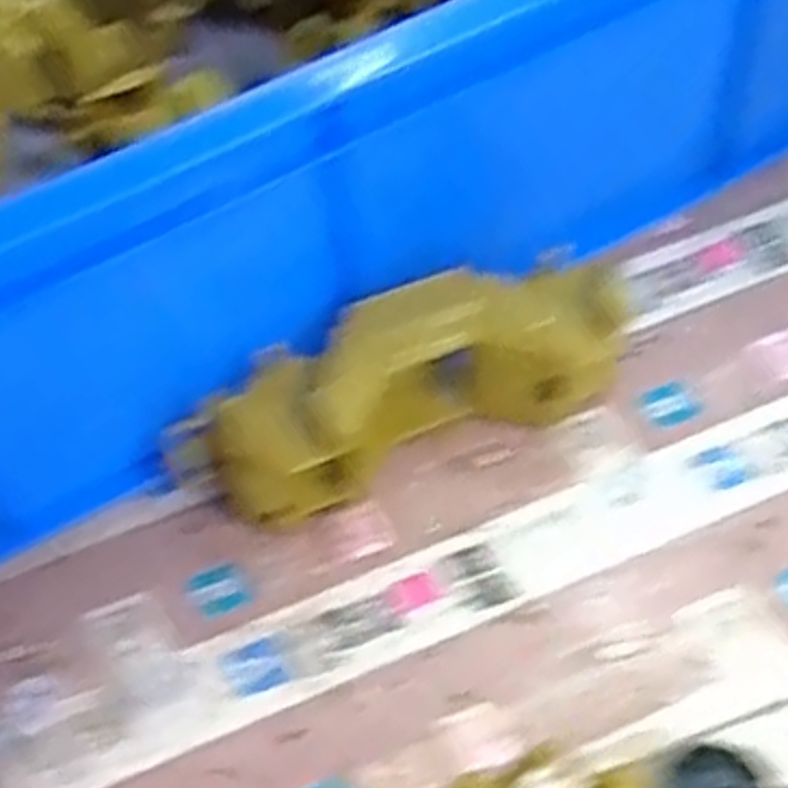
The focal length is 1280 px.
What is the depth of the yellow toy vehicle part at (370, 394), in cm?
47.5
